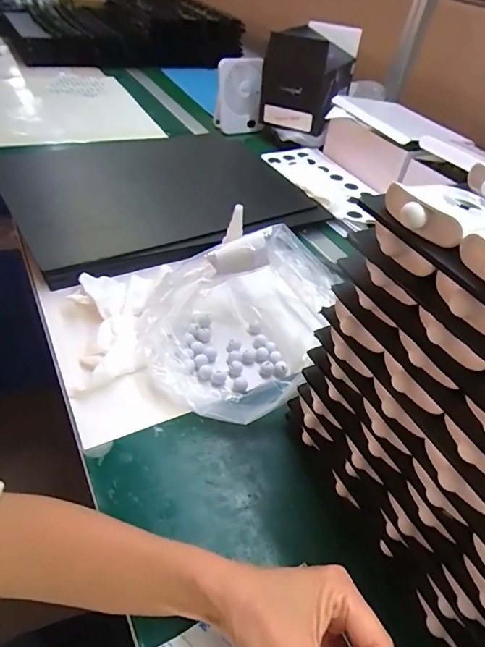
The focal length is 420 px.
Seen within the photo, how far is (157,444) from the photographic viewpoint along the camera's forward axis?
43.1 centimetres

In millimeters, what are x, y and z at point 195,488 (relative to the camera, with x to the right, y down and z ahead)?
(-45, 157, 400)

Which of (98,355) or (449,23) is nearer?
(98,355)

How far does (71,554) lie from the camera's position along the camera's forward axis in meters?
0.317

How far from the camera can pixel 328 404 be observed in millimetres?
391

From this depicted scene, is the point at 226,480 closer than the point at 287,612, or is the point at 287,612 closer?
the point at 287,612

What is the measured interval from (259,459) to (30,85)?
1.408 m

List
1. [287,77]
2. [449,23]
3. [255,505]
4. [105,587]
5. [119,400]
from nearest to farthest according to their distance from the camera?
1. [105,587]
2. [255,505]
3. [119,400]
4. [287,77]
5. [449,23]

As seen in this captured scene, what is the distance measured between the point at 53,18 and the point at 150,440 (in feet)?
6.884

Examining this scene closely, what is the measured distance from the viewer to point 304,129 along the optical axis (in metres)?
0.990

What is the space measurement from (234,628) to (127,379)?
28.6 centimetres

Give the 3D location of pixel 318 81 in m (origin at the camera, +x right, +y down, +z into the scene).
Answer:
(0.169, -0.535, 0.927)

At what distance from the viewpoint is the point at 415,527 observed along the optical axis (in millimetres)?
328

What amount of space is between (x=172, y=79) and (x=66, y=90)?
0.414 metres

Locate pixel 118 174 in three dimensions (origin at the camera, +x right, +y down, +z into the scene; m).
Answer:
(-0.280, -0.337, 0.946)

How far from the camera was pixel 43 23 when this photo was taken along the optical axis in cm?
173.4

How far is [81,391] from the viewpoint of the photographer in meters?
0.451

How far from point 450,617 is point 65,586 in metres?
0.290

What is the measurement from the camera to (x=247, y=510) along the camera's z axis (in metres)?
0.394

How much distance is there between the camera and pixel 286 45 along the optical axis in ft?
2.842

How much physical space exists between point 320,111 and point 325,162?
117 mm

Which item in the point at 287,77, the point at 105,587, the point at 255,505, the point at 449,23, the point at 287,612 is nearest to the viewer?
the point at 287,612
